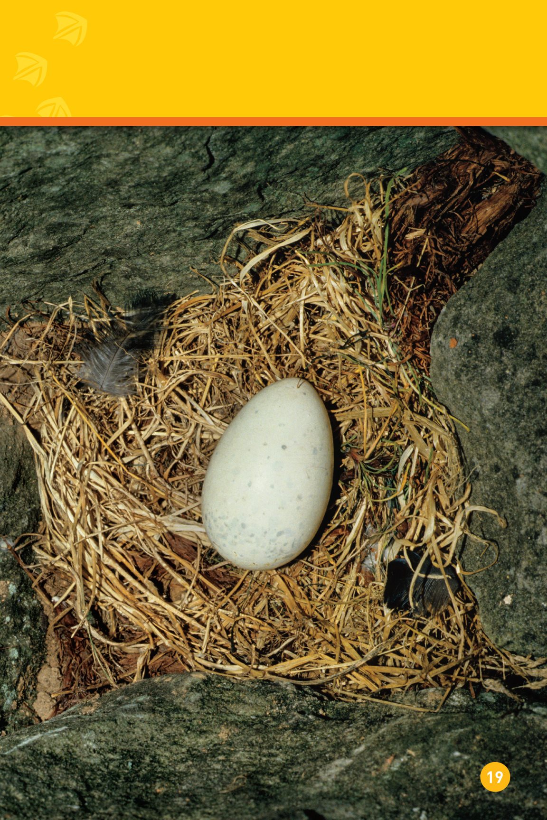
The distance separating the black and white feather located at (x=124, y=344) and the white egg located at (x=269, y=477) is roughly 7.3 centimetres.
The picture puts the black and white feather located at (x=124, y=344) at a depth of 28.3 centimetres.
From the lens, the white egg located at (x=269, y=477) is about 25.0 centimetres away.
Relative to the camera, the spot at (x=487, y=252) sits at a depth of 26.4 centimetres.
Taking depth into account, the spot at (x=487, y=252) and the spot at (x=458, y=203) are 1.8 centimetres apart.
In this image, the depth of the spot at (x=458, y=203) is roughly 26.4 centimetres.
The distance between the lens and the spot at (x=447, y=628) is 26.4 centimetres.
